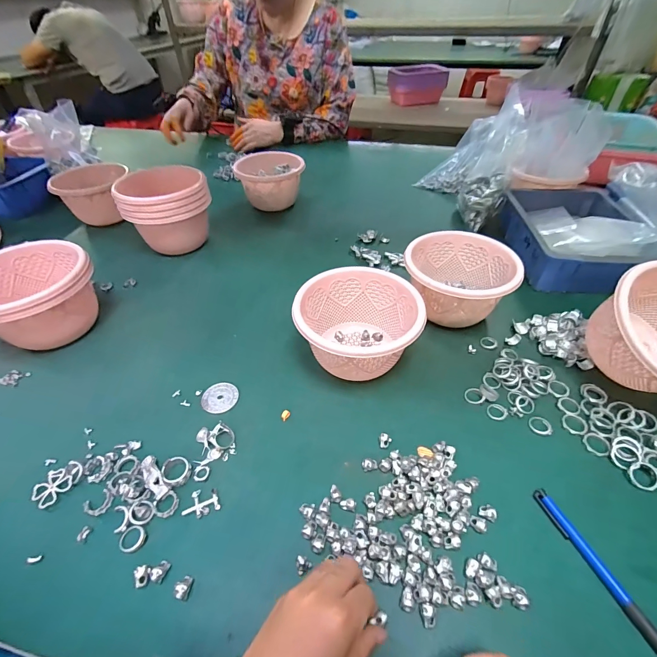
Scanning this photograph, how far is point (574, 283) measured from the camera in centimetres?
51.6

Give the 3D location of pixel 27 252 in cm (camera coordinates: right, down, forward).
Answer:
(-43.0, -10.8, 48.6)

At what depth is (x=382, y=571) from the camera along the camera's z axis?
0.275m

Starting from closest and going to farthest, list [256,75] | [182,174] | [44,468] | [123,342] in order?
[44,468], [123,342], [182,174], [256,75]

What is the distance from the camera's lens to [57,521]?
314 millimetres

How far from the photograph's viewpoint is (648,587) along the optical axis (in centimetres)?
27.1

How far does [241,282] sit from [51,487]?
0.367 m

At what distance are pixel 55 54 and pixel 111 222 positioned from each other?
2.165m

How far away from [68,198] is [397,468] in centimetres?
77.5

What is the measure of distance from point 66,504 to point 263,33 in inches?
48.21

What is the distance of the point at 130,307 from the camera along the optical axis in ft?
1.779

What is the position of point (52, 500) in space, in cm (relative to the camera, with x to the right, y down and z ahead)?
(-26.3, 16.4, 32.5)

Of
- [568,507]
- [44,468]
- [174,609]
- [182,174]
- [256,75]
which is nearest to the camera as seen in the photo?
[174,609]

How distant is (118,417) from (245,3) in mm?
1188

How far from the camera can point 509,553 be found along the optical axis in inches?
11.46

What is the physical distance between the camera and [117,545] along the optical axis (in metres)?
0.299

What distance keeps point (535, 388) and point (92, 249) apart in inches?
32.26

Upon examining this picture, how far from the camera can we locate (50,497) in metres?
0.325

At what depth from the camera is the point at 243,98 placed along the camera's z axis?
1.058 meters

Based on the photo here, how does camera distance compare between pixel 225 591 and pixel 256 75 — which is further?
pixel 256 75

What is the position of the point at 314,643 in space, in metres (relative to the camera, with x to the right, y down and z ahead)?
(-0.008, 0.185, 0.201)

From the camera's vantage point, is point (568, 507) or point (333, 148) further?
point (333, 148)

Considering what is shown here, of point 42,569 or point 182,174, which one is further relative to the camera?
point 182,174
